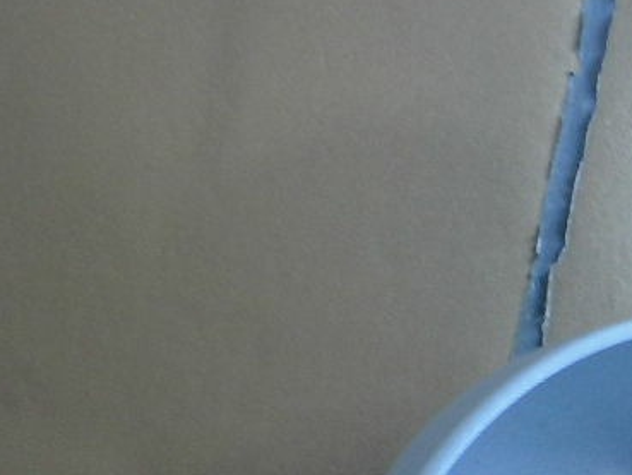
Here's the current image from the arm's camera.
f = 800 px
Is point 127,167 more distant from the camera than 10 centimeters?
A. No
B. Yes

B. Yes

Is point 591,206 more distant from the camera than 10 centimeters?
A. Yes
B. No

A. Yes

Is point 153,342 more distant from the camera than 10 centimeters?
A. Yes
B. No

A. Yes

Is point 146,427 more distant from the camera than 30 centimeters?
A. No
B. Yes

A. No

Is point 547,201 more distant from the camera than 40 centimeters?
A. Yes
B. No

B. No

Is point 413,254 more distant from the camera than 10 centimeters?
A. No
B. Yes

B. Yes

